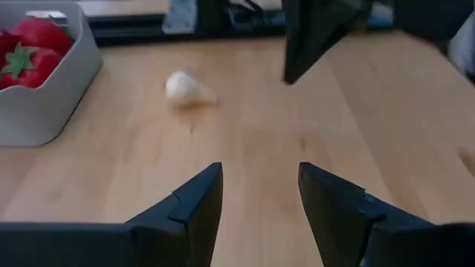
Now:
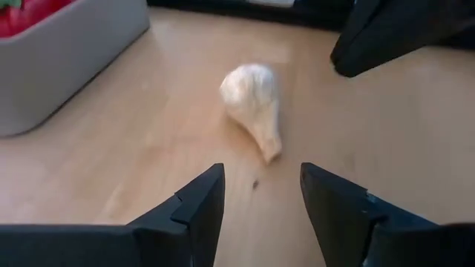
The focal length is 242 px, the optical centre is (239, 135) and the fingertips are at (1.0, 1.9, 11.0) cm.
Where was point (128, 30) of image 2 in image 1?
[90, 69]
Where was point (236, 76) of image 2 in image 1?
[172, 81]
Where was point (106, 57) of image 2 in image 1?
[82, 88]
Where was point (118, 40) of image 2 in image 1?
[86, 76]
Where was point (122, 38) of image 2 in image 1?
[88, 74]
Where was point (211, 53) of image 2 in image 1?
[151, 71]
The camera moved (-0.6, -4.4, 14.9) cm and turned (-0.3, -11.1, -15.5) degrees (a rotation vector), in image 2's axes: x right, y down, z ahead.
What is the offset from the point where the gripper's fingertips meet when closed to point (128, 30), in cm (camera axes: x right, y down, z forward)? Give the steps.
Same point in image 1: (90, 69)
Lens distortion: small
Corrected for the turn = (90, 69) rotated by (0.3, 11.1, 15.5) degrees = (168, 45)
Disparity in x = 168 − 128 = 40 px
Pixels from centre = 168 − 239 = -71 px
Depth = (focal length × move right − pixels from centre × move ahead) ÷ disparity = (242 × (-0.6) − (-71) × 14.9) ÷ 40 = (-145.2 − (-1057.9)) ÷ 40 = 912.7 ÷ 40 = 22.8 cm
Right of the camera ≈ -10.6 cm
Down from the camera ≈ -10.1 cm
From the fingertips = (right, down, depth) − fingertips = (-10.6, -10.1, 22.8) − (1.0, 1.9, 11.0) = (-11.6, -12.0, 11.8) cm
If I closed now, would that point be between the fingertips? no
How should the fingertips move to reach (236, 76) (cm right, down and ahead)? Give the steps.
Same point in image 1: (172, 81)
Lens distortion: small
Corrected for the turn = (172, 81) rotated by (0.3, 11.1, 15.5) degrees = (236, 72)
Disparity in y = 72 − 76 = -4 px, too small to triangulate
Depth ≈ 15.6 cm
Right of the camera = (x − centre x) × depth ÷ focal length = (236 − 239) × 15.6 ÷ 242 = -0.2 cm
Down from the camera = (y − centre y) × depth ÷ focal length = (76 − 135) × 15.6 ÷ 242 = -3.8 cm
From the fingertips = (right, down, depth) − fingertips = (-0.2, -3.8, 15.6) − (1.0, 1.9, 11.0) = (-1.2, -5.7, 4.6) cm
If I closed now, would that point be between the fingertips? no
